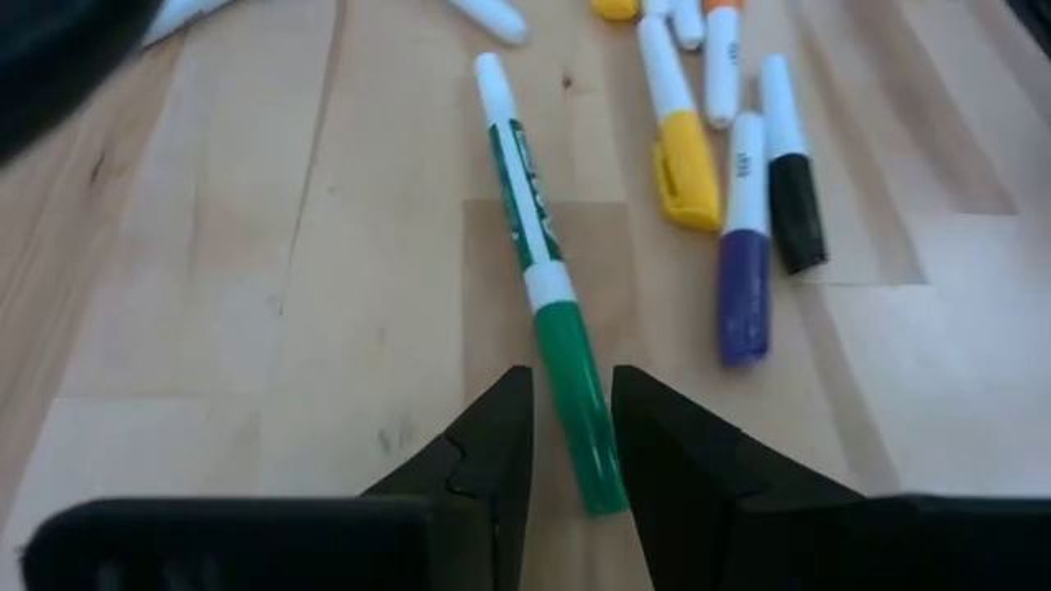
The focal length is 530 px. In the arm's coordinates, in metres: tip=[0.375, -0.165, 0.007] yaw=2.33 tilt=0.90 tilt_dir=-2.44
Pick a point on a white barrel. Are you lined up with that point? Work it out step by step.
White barrel: at (669, 89)
Spot straight below the gripper: (574, 401)
Gap right in the image ≈ 0.034 m
Gap up in the image ≈ 0.100 m
Image right, in the arm's axes = (cos(yaw), sin(yaw)) = (cos(2.33), sin(2.33)) = (-0.688, 0.725)
Image up, in the arm's axes = (-sin(yaw), cos(yaw)) = (-0.725, -0.688)
Move = gap right · image right + gap up · image up = 0.034 · (-0.688, 0.725) + 0.100 · (-0.725, -0.688) = (-0.096, -0.044) m
New position = tip + move = (0.375, -0.165) + (-0.096, -0.044) = (0.279, -0.209) m
Distance to move = √((-0.096)² + (-0.044)²) = 0.106 m
Lined up (within 0.02 m)? 0.106 ≥ 0.02, so no
